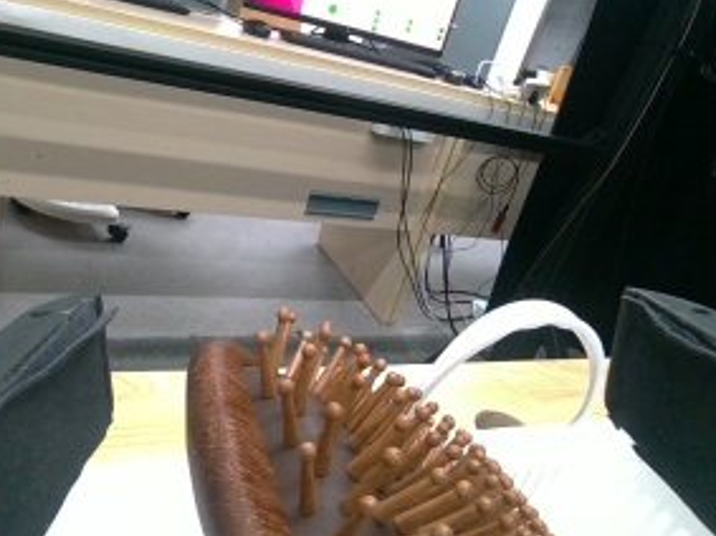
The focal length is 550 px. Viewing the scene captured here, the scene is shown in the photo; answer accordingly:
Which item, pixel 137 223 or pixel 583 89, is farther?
pixel 137 223

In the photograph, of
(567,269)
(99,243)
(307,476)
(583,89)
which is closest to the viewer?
(307,476)

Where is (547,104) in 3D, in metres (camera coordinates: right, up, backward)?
(0.527, 0.459, -1.613)

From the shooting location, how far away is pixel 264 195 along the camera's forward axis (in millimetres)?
1396

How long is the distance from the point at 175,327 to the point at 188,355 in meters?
0.11

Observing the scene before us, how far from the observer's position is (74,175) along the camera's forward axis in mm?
1173

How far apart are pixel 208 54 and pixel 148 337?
69.6 centimetres

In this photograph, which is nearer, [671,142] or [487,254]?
[671,142]

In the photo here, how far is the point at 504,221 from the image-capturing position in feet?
5.58

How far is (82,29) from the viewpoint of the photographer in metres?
1.00

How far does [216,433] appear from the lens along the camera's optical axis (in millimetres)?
94

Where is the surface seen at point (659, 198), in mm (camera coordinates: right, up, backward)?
(701, 163, -1366)

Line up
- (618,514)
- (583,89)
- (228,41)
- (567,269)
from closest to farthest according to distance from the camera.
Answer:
(618,514), (228,41), (583,89), (567,269)

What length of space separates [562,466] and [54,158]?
1.21 meters

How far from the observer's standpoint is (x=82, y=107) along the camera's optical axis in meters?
1.10

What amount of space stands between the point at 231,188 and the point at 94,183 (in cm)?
32.0

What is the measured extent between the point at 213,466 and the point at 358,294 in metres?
1.78

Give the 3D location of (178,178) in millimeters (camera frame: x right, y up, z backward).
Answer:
(-430, 214, -1276)

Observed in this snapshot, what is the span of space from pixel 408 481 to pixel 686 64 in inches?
55.15

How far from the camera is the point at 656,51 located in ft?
4.02

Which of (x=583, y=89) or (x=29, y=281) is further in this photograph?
(x=29, y=281)

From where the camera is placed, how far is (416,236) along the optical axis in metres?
1.63

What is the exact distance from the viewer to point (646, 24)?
1222 mm
